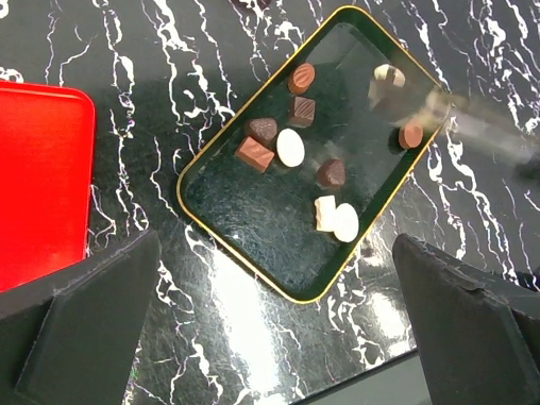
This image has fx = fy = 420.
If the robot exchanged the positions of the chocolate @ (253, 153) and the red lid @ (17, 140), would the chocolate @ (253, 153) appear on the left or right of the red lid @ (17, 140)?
Left.
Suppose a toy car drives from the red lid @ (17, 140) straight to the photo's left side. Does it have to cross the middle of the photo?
No.
